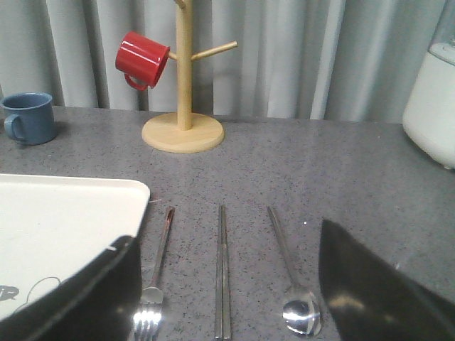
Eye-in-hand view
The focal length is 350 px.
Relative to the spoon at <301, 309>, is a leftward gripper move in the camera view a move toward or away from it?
away from
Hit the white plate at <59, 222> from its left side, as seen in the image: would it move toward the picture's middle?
yes
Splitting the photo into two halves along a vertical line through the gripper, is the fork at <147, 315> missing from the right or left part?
right
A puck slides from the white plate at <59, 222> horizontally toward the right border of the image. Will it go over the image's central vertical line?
yes
